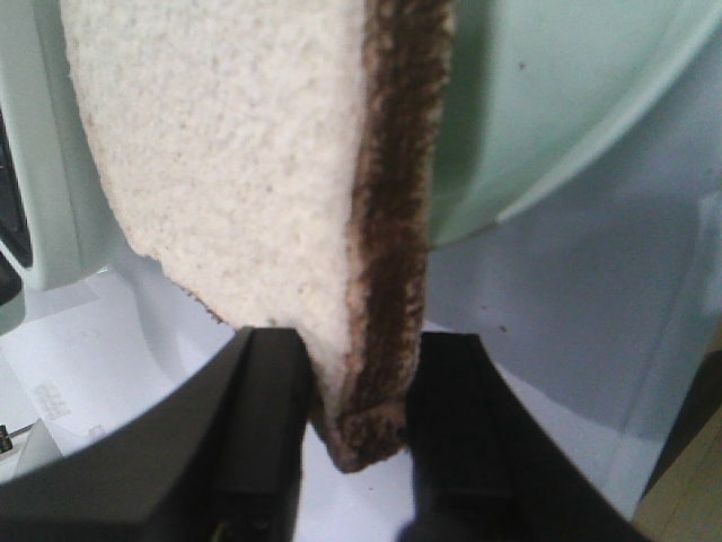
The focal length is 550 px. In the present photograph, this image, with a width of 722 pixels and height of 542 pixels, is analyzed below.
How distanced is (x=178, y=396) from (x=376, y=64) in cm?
5.8

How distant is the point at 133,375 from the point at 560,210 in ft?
1.05

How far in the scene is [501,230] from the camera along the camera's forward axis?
120 millimetres

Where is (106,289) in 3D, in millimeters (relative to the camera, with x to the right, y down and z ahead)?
(-158, 27, 344)

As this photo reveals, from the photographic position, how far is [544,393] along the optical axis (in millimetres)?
124

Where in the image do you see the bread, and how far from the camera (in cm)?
(261, 192), 11.1 cm

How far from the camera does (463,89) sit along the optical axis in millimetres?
110

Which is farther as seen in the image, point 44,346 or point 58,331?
point 44,346

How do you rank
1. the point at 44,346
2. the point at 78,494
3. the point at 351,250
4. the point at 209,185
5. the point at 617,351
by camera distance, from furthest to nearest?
the point at 44,346, the point at 209,185, the point at 617,351, the point at 351,250, the point at 78,494

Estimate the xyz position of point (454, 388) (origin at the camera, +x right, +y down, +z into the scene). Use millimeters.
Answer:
(16, 24, 94)

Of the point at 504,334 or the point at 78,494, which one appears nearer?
the point at 78,494

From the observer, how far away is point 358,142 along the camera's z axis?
8.3 centimetres

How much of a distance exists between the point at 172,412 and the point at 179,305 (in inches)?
7.52

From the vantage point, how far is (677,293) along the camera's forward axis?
0.323ft

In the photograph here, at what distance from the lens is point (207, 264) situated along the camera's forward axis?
0.14m

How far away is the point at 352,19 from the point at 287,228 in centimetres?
4.2

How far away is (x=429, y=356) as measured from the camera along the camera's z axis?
0.342ft

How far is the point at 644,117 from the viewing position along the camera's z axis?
3.65 inches
